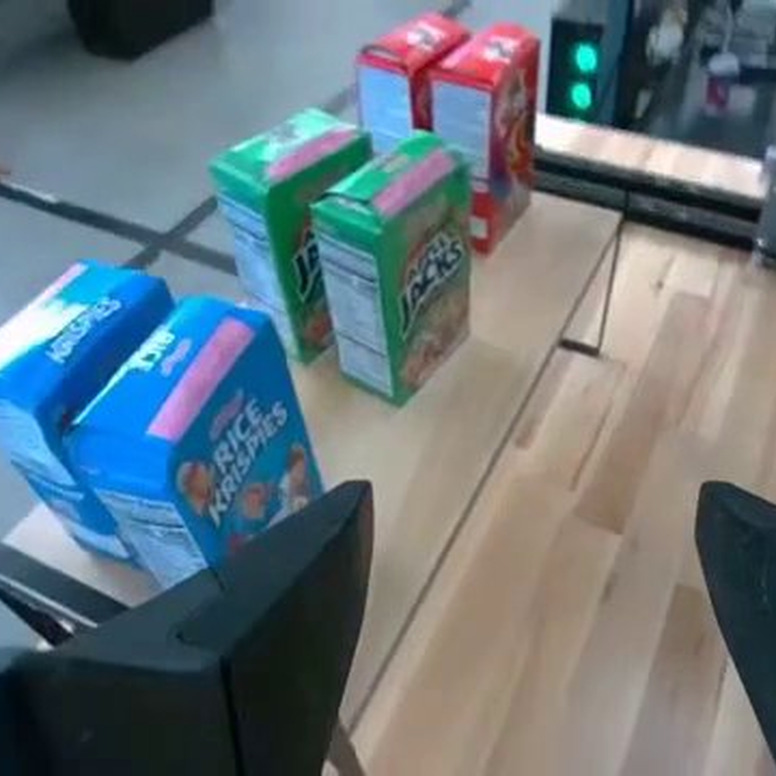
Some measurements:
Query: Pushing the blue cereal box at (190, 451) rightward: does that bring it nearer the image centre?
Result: yes
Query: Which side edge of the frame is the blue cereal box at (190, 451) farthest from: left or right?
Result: right
